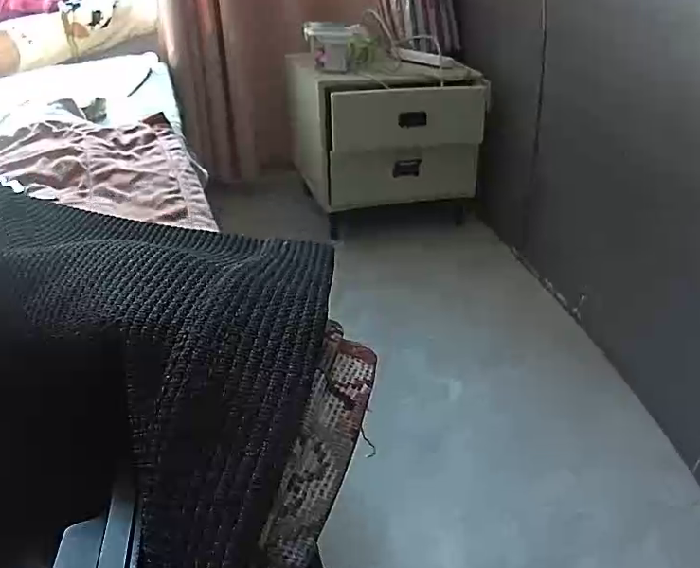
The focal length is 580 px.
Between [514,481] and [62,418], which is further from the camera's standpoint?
[514,481]

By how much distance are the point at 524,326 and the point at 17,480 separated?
113.2cm

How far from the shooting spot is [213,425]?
0.086 meters

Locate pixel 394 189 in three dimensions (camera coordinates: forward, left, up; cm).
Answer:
(142.5, -11.2, 22.4)

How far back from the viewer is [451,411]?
37.36 inches

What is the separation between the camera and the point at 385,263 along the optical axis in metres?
1.349

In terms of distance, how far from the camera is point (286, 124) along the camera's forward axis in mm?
1596

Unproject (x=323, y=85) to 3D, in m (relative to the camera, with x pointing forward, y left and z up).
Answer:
(1.255, 0.042, 0.431)

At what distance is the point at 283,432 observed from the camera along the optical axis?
85 millimetres

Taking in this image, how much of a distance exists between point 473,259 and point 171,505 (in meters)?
1.339

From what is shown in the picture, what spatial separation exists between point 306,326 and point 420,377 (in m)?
0.947

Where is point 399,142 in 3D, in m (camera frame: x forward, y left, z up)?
(1.363, -0.124, 0.326)

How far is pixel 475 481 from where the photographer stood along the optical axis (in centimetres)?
82.8

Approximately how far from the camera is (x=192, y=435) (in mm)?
85

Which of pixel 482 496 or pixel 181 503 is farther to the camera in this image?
pixel 482 496

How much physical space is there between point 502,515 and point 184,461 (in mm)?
791

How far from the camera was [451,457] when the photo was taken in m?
0.863

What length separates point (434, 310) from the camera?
119.6cm

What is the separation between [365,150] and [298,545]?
131.1 cm

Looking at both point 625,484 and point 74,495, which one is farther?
point 625,484

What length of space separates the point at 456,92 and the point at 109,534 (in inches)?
54.51
